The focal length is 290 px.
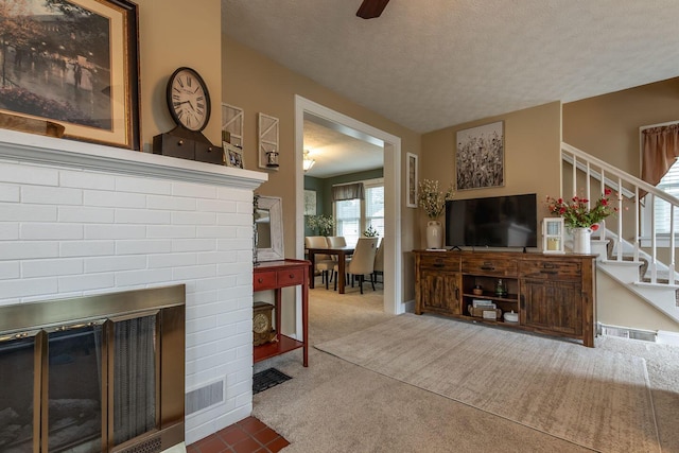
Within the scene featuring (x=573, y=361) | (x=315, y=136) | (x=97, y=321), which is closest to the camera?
(x=97, y=321)

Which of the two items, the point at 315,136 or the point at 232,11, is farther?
the point at 315,136

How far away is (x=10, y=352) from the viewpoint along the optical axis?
989 mm

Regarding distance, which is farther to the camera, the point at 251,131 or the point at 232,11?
the point at 251,131

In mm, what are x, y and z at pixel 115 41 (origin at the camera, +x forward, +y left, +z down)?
(1304, 1006, -827)

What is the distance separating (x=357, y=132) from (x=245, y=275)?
233cm

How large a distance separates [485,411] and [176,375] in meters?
1.67

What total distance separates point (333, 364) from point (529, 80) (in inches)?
125

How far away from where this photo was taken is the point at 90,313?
44.3 inches

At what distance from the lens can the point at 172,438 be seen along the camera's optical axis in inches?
51.9

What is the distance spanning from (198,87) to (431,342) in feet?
9.11

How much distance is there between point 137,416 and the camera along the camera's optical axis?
1.26 meters

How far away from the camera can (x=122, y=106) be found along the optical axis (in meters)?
1.32

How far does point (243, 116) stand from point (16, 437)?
2.09 meters

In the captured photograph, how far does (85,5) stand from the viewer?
4.08ft

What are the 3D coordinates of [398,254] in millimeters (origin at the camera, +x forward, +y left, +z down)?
(3916, -793, 371)

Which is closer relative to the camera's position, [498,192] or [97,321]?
[97,321]

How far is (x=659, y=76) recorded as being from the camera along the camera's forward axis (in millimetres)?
2736

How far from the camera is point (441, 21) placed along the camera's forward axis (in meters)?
2.03

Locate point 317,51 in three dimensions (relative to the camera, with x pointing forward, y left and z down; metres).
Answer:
(2.39, 0.18, -1.44)

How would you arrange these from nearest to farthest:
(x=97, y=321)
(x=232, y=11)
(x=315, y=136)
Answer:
(x=97, y=321)
(x=232, y=11)
(x=315, y=136)

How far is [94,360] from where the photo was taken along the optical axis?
1.16 m

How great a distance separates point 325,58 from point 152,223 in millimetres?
1981
